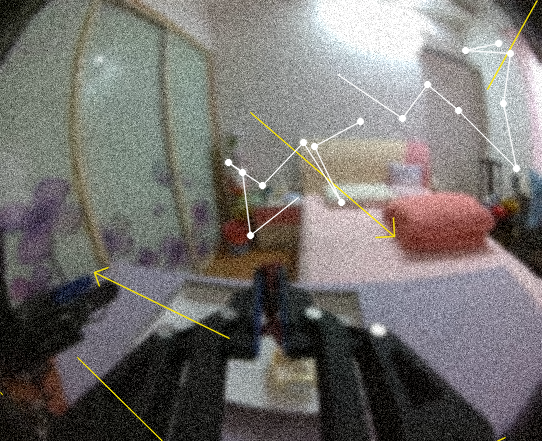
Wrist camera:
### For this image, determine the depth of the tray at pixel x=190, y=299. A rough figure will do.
0.4 m.

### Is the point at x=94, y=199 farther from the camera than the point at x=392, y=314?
Yes.

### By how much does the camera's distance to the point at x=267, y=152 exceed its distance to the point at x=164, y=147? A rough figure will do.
0.8 m.

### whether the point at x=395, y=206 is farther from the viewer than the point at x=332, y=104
No.

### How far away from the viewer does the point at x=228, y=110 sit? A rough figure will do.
2.0 m.

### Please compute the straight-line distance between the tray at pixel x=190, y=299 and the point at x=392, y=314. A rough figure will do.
0.4 m.

